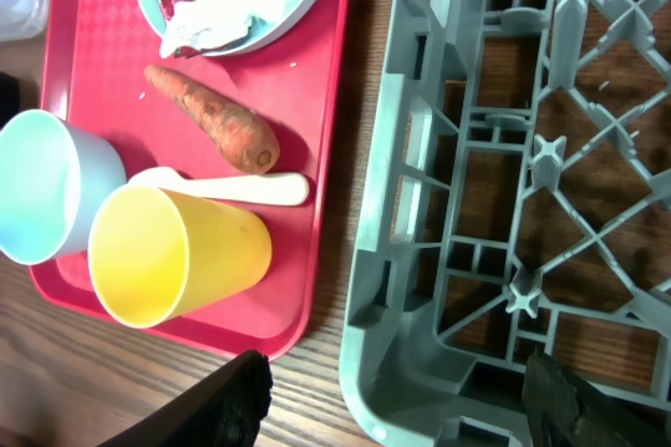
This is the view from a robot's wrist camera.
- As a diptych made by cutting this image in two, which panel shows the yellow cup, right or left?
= left
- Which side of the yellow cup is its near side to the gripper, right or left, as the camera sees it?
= right
